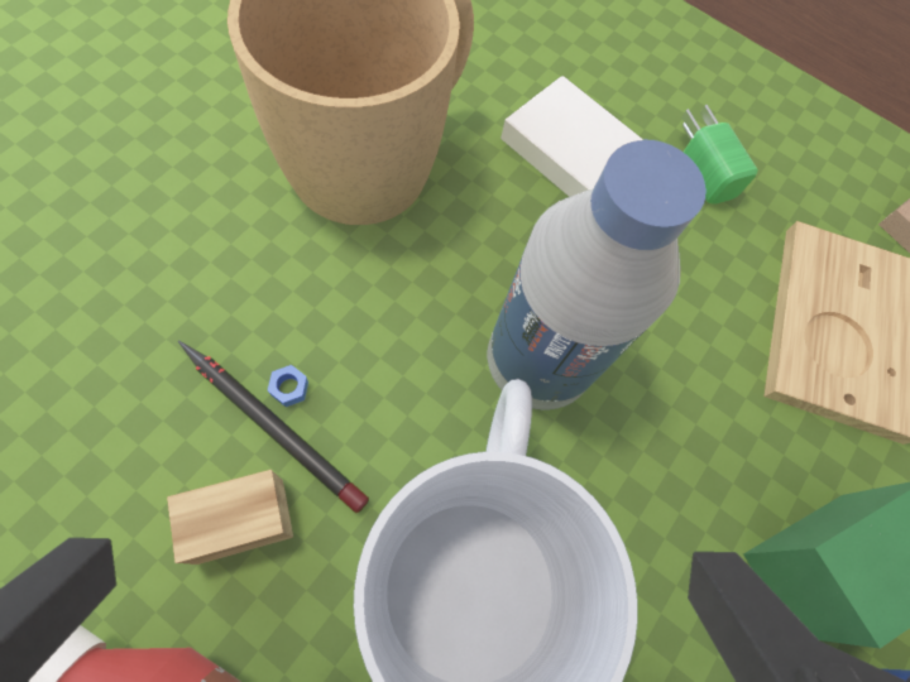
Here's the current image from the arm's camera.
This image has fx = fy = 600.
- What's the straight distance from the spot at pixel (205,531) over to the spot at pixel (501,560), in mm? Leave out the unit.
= 125
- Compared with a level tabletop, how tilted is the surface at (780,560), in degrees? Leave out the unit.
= 90
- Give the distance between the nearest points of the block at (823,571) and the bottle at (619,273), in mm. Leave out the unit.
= 104
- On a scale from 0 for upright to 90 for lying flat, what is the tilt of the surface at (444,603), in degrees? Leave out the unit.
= 90
